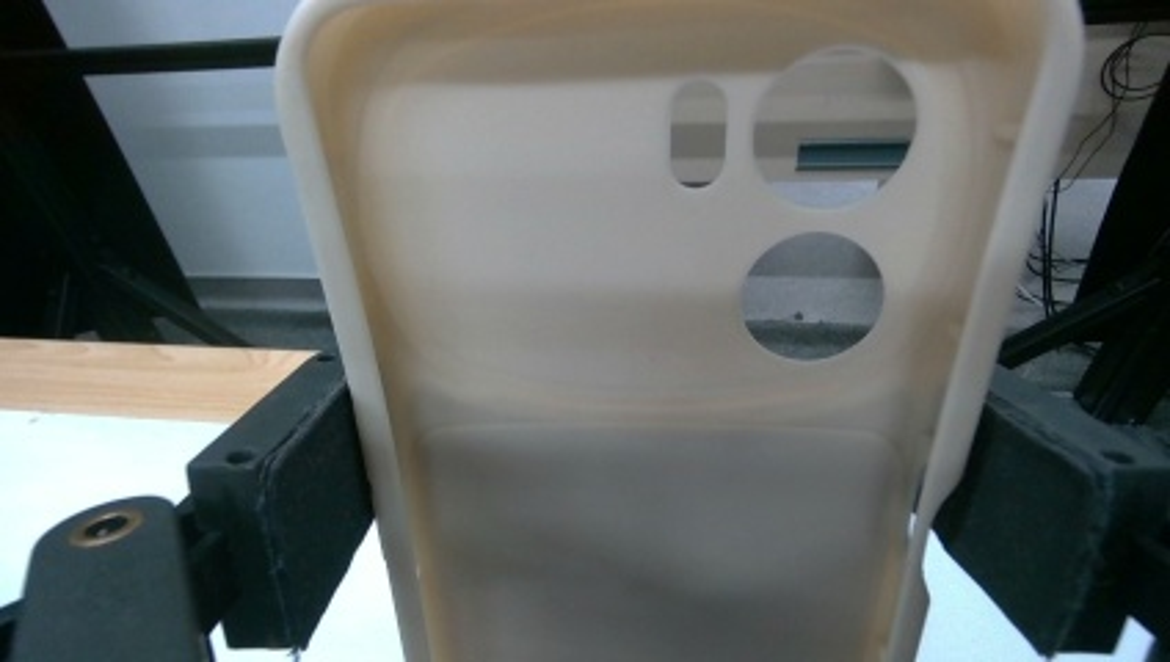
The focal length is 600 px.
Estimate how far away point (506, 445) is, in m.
0.079
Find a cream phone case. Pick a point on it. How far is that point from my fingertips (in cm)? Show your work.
Where the fingertips would meet: at (631, 365), depth ≈ 11.2 cm
Cream phone case: at (663, 359), depth ≈ 7.4 cm
Forward = object depth − fingertip depth = 7.4 − 11.2 = -3.8 cm
Right of the fingertips ≈ 0.1 cm
Down from the fingertips ≈ -0.3 cm
Total distance = √(forward² + right² + down²) = √((-3.8)² + 0.1² + (-0.3)²) = 3.8 cm
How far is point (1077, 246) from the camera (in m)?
1.283
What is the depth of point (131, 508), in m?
0.062
